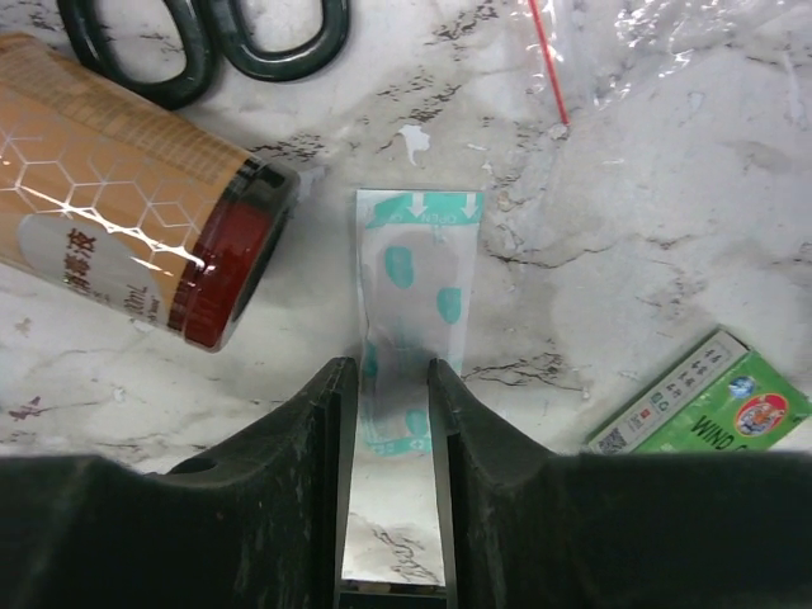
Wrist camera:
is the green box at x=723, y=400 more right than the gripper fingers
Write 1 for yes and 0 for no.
1
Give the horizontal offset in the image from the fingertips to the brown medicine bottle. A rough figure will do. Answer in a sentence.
For the fingers to line up with the brown medicine bottle, the hand should shift 0.04 meters left.
